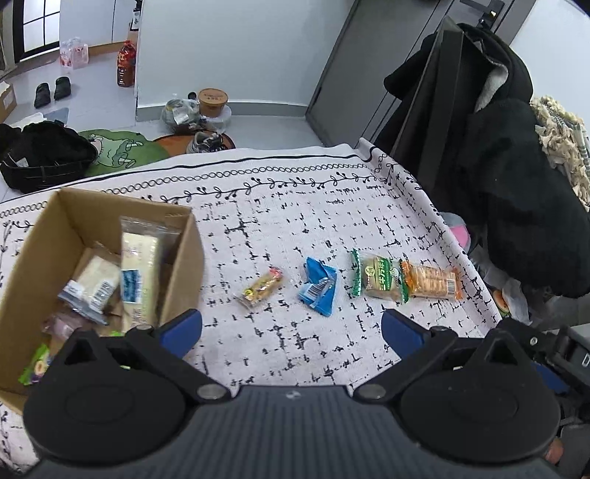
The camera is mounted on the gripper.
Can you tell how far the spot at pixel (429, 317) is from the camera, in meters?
Around 0.334 meters.
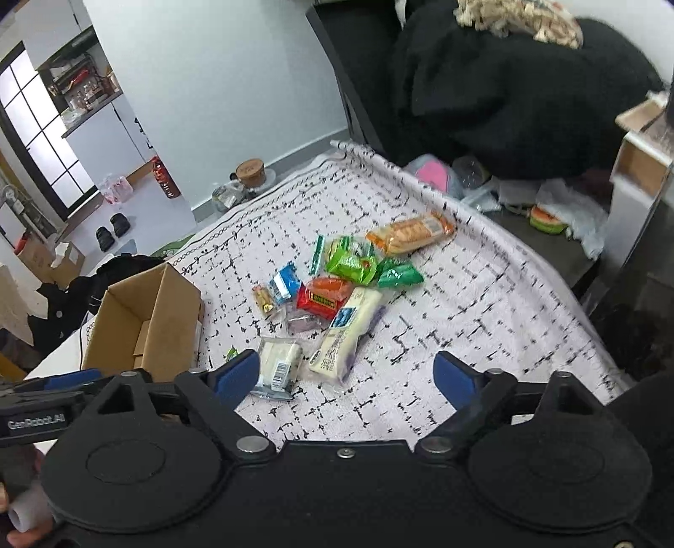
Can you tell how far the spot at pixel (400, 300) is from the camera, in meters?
Around 0.365 meters.
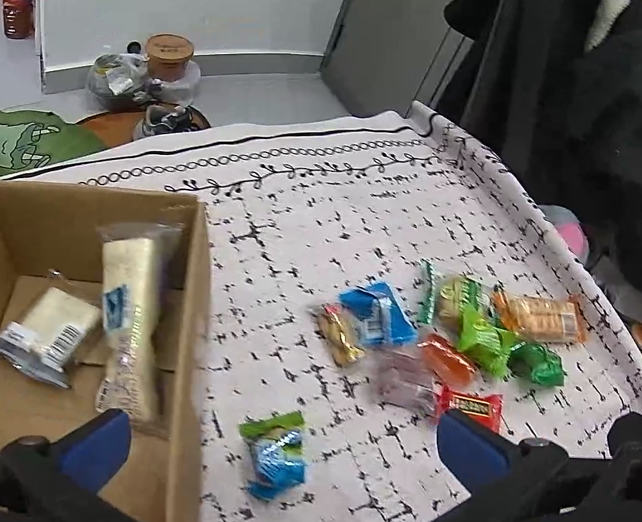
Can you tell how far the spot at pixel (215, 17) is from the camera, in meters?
Around 1.233 meters.
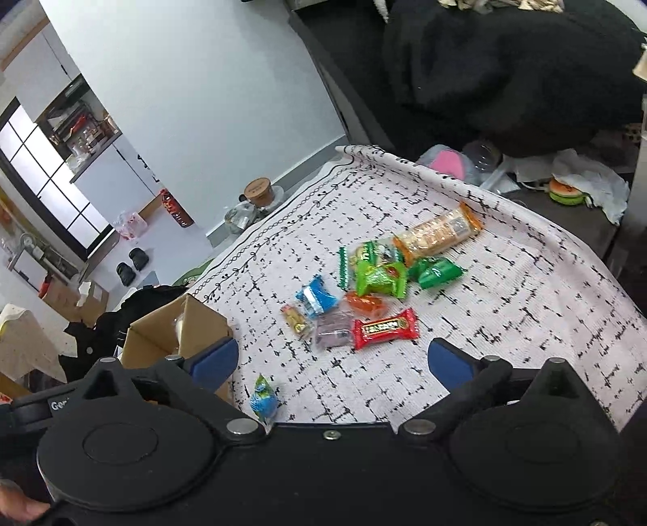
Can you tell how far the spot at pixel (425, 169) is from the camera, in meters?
Around 0.377 meters.
